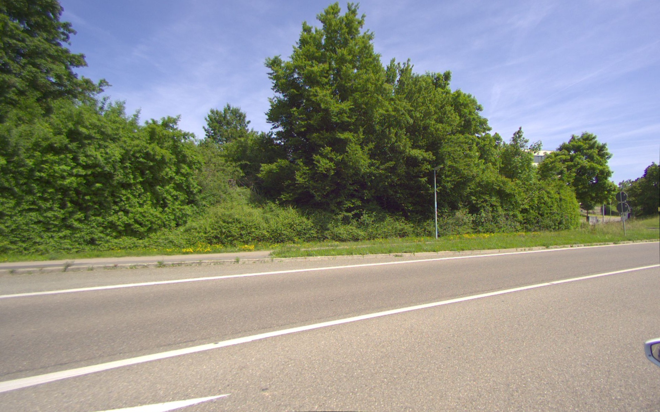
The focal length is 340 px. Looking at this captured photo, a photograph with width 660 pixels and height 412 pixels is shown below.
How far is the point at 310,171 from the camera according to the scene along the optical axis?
56.9 feet

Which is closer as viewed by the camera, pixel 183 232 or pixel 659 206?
pixel 183 232

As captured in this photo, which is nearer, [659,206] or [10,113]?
[10,113]

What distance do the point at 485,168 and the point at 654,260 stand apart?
1623cm

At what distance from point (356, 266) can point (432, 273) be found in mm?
1872

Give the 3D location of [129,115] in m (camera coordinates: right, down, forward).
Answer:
(-8.54, -3.75, 14.21)

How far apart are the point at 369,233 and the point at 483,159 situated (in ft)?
50.7

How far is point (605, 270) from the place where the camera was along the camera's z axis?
8.49 meters

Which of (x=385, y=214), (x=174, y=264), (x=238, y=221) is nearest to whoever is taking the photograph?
(x=174, y=264)

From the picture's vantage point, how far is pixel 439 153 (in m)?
20.6

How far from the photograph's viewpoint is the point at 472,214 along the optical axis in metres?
24.3

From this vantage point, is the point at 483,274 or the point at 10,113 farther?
the point at 10,113

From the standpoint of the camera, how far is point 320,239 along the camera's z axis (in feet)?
55.7

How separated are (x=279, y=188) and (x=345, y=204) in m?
3.72

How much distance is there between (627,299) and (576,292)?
2.31 feet

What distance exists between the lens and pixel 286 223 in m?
16.1

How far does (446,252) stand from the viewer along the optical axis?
40.5ft

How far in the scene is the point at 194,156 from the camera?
14.1 metres

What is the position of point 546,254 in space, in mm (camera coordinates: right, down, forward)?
(7355, 1514, 11665)

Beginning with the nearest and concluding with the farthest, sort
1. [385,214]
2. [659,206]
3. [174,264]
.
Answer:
[174,264]
[385,214]
[659,206]

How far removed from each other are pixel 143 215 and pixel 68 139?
10.9 ft

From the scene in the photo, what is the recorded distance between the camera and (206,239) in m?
13.7

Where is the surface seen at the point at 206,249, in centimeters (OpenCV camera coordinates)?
(-471, 148, 1267)
